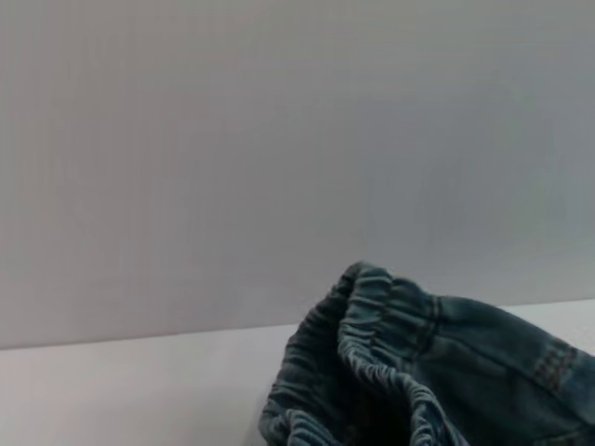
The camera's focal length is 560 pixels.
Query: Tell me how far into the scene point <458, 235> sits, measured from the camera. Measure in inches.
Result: around 16.7 inches
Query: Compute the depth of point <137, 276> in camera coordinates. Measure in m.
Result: around 0.393 meters
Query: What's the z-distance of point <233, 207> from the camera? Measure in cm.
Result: around 36.8 centimeters
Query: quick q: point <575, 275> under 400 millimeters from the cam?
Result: nope
